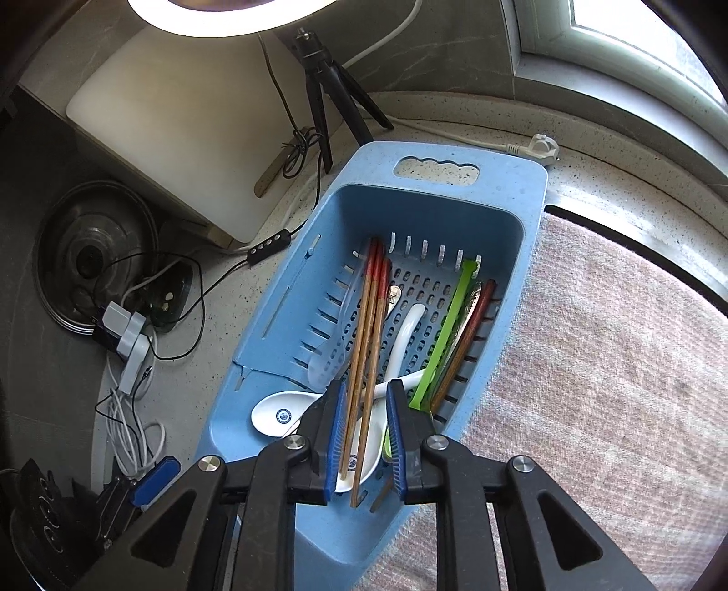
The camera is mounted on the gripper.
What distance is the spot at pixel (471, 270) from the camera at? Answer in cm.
23 centimetres
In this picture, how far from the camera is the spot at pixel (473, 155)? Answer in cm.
19 centimetres
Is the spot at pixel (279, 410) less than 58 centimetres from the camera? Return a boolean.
True
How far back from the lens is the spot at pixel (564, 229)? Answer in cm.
19 centimetres
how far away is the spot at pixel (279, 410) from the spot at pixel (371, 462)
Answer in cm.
10 centimetres
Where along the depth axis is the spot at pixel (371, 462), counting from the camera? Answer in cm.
20 centimetres
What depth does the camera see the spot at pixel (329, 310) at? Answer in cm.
27 centimetres
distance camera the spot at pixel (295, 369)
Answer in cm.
27 centimetres
